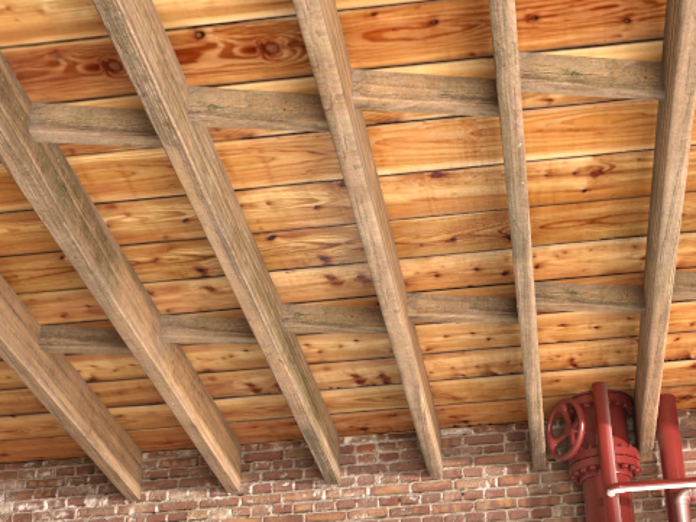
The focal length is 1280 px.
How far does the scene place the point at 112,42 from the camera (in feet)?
14.6

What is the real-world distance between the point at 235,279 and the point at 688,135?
1921 millimetres

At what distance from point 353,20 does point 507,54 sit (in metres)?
0.57

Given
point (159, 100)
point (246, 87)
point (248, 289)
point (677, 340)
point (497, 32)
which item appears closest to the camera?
point (497, 32)

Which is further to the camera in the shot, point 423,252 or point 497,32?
point 423,252

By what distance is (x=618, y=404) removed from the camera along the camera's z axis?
6.82 meters

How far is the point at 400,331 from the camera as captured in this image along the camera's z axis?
568 centimetres

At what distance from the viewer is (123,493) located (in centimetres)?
731

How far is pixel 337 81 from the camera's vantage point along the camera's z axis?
422 centimetres

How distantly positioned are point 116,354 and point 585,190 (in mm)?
2567

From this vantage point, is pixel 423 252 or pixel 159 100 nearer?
pixel 159 100

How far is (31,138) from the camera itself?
4688 mm

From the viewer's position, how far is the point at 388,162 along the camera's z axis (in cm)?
505

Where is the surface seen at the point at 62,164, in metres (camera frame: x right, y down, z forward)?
(-1.09, -0.37, 4.98)

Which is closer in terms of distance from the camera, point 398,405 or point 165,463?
point 398,405

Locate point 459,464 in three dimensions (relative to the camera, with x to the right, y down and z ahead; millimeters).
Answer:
(638, 1158, 7168)

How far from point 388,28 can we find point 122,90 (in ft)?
3.29

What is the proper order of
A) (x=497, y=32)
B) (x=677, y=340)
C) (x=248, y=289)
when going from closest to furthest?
(x=497, y=32) < (x=248, y=289) < (x=677, y=340)

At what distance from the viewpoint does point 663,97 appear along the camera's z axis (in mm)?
4527

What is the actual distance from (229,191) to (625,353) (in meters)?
2.45

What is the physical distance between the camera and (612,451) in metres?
6.58

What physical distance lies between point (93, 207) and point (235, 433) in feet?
7.78

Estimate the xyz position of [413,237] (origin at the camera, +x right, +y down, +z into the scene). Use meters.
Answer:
(0.28, -0.10, 5.52)
